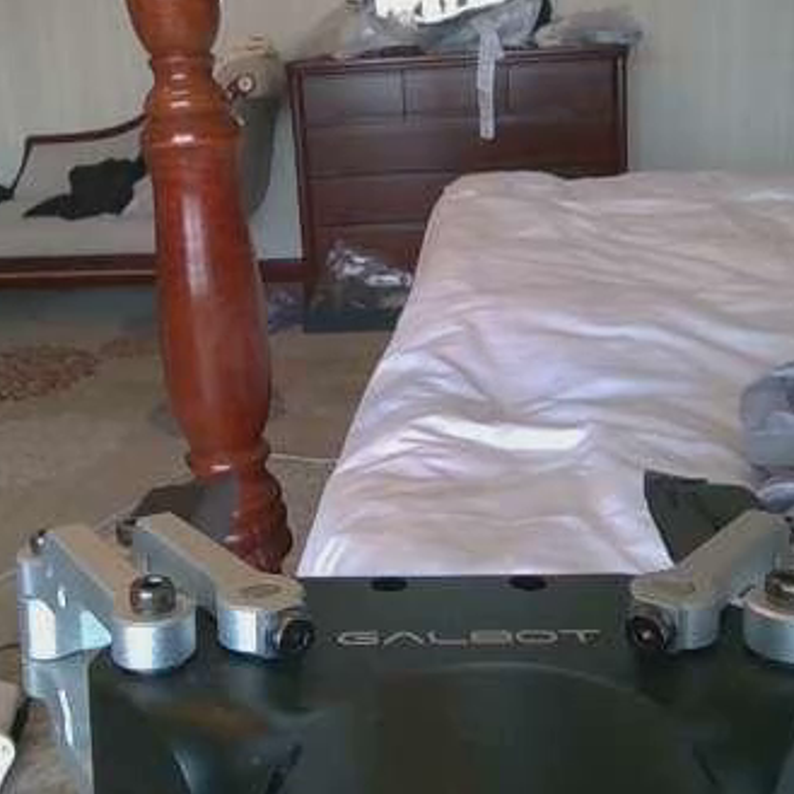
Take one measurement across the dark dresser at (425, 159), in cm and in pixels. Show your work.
Real size: about 115.3 cm
Edge pixels: (299, 171), (626, 142)
Size in pixels = sqrt((626 - 299)^2 + (171 - 142)^2) = 328 px
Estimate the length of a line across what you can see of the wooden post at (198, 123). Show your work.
Real size: about 7.4 cm
Edge pixels: (145, 130), (233, 119)
Size in pixels = sqrt((233 - 145)^2 + (130 - 119)^2) = 89 px
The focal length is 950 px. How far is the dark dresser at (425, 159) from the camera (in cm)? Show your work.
Depth = focal length * real size / size in pixels = 950 * 115.3 / 328 = 333.9 cm
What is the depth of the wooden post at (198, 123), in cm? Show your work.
Depth = focal length * real size / size in pixels = 950 * 7.4 / 89 = 79.0 cm
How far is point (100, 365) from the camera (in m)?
2.961
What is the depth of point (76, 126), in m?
3.981
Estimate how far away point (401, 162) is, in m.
3.373
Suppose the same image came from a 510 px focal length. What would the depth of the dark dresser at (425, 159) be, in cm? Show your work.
Depth = focal length * real size / size in pixels = 510 * 115.3 / 328 = 179.3 cm
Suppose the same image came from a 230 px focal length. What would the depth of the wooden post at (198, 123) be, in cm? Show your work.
Depth = focal length * real size / size in pixels = 230 * 7.4 / 89 = 19.1 cm
